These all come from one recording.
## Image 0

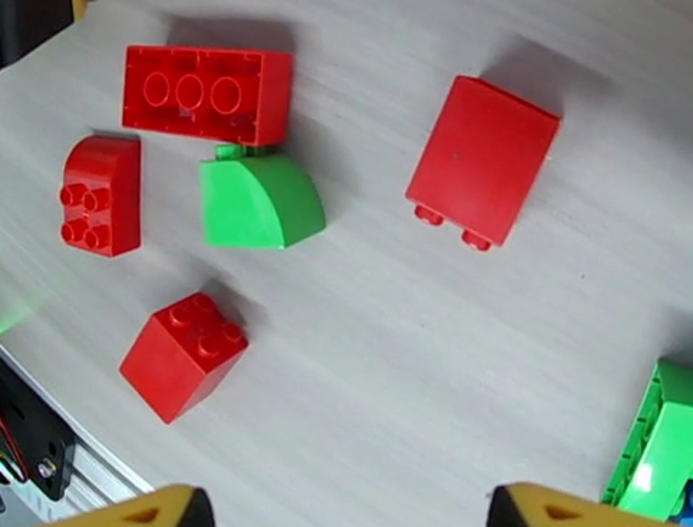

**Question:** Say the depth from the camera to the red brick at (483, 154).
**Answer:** Approx. 159 millimetres.

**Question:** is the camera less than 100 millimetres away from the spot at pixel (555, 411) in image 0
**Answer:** No.

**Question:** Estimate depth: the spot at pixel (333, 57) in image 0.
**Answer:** Approx. 200 millimetres.

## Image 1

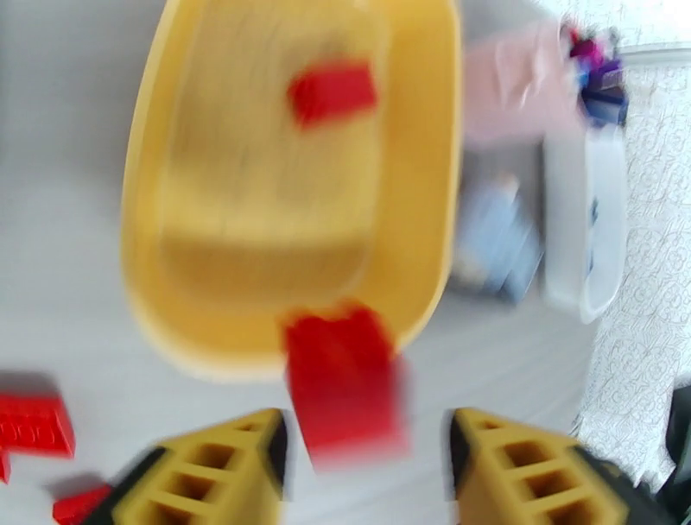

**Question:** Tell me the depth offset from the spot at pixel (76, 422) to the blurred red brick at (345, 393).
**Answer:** Approx. -65 millimetres.

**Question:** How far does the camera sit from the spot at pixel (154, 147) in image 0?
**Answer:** Approx. 241 millimetres.

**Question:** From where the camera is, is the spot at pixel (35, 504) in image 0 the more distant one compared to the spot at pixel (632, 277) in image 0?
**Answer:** Yes.

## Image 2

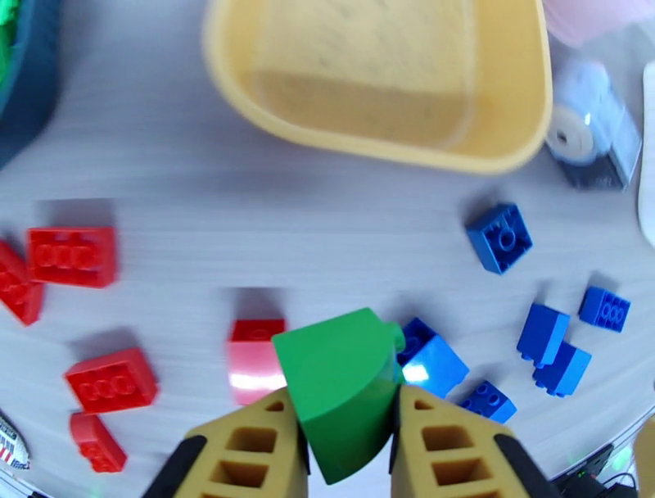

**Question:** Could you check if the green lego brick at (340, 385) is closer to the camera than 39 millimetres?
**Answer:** No.

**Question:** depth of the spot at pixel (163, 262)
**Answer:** Approx. 173 millimetres.

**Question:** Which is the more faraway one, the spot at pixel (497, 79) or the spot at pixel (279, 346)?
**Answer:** The spot at pixel (497, 79).

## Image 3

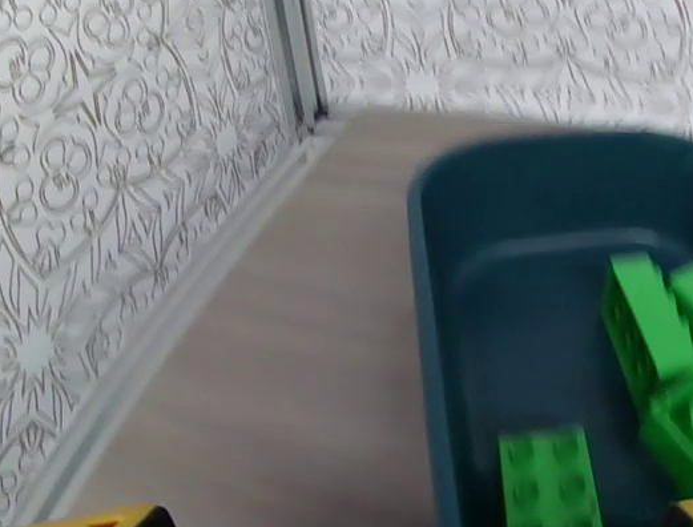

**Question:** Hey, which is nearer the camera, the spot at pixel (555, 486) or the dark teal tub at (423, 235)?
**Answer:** The spot at pixel (555, 486).

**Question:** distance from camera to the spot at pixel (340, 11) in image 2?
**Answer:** Approx. 172 millimetres.

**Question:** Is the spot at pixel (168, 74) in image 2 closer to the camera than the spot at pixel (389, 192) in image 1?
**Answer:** Yes.

